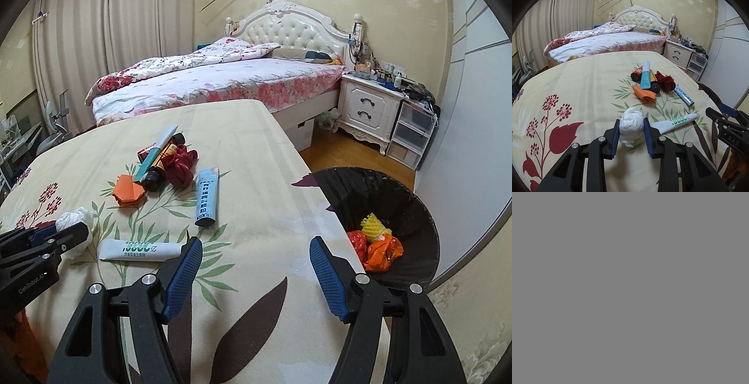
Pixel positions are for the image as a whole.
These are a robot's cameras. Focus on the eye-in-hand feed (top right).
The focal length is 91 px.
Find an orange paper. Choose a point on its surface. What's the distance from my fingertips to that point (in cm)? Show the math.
Where the fingertips would meet: at (631, 122), depth ≈ 13.1 cm
Orange paper: at (644, 94), depth ≈ 16.3 cm
Ahead = object depth - fingertip depth = 16.3 - 13.1 = 3.2 cm
Right of the fingertips ≈ 2.4 cm
Down from the fingertips ≈ -4.3 cm
Distance = √(ahead² + right² + down²) = √(3.2² + 2.4² + (-4.3)²) = 5.9 cm
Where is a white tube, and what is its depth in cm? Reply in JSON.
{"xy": [674, 122], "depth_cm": 13.6}
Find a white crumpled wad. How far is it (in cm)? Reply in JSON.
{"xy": [631, 127], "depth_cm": 9.8}
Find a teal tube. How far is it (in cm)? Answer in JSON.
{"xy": [645, 77], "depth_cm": 20.1}
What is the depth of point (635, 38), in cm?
81.2
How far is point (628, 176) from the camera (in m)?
0.087
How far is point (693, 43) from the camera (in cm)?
121.7
